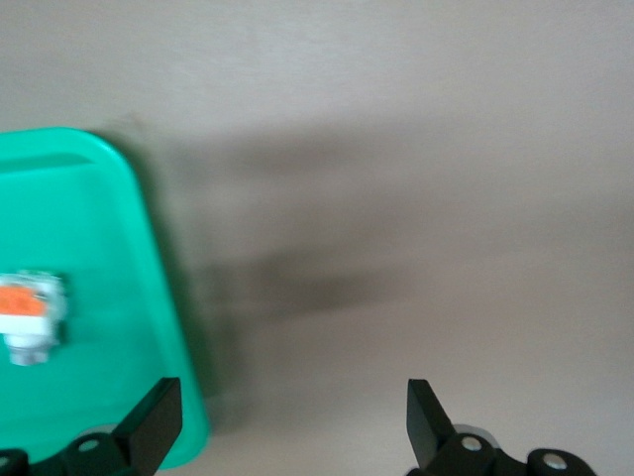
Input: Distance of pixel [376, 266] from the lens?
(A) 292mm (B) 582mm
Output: A
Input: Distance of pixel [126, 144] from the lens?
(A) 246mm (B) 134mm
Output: A
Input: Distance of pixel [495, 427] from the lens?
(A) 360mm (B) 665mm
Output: A
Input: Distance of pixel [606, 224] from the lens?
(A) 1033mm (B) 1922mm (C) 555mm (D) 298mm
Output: D
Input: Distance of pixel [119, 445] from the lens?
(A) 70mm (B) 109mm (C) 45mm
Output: B
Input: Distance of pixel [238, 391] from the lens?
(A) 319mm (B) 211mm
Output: A
